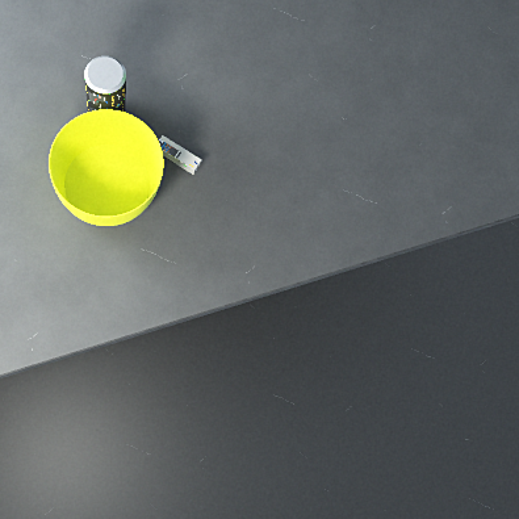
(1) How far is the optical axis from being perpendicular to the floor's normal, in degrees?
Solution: 74
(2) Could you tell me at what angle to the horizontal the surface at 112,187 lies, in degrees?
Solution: 0
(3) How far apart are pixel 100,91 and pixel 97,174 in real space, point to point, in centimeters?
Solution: 14.5
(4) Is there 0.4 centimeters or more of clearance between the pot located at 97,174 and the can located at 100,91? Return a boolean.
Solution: True
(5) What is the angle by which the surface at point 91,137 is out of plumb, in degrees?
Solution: 13
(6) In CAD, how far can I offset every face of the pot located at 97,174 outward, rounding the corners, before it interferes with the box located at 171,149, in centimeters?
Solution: 1.8
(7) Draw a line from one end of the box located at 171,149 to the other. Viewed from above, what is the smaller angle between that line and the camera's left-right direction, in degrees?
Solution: 31
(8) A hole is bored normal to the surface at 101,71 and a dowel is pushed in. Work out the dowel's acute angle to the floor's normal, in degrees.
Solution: 0
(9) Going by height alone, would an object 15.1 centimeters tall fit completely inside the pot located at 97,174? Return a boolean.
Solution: False
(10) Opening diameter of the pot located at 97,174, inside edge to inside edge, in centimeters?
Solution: 14.4
